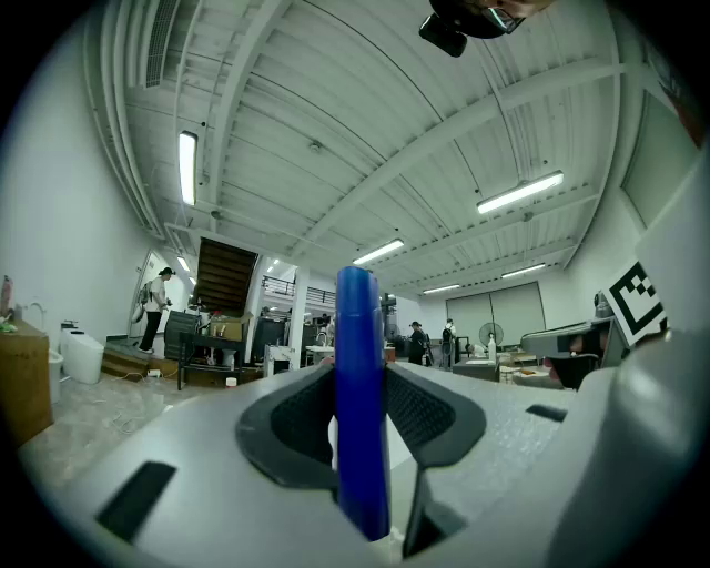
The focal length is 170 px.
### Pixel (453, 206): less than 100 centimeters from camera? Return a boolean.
False

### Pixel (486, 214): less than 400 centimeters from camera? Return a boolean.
True

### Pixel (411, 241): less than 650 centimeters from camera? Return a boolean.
True

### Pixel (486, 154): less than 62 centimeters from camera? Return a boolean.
False

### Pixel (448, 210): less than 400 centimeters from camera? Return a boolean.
True

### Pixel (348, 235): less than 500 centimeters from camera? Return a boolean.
True

